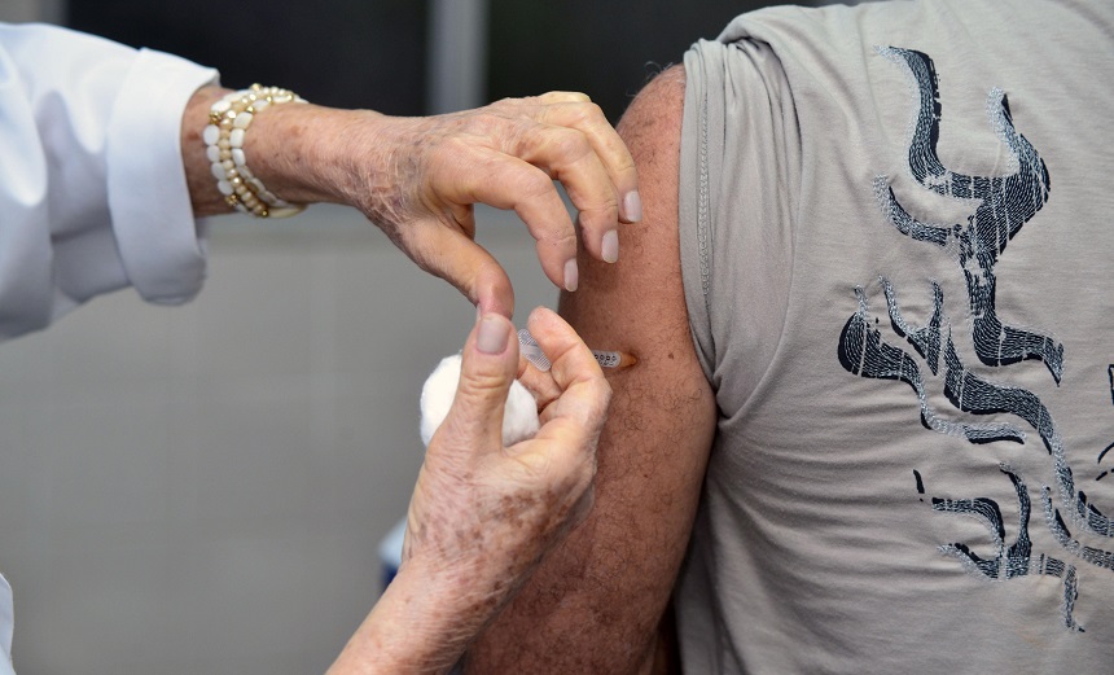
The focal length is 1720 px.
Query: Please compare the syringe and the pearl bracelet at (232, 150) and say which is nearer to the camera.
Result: the syringe
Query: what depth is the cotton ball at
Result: about 73.9 cm
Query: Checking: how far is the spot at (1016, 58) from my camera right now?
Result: about 79.4 cm
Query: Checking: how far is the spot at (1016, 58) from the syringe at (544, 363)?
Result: about 26.1 cm
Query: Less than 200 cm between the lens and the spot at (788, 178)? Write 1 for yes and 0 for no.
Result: 1
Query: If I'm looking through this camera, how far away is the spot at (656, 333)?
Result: about 81.1 cm
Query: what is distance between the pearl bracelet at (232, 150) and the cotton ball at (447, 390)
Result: about 26.5 cm
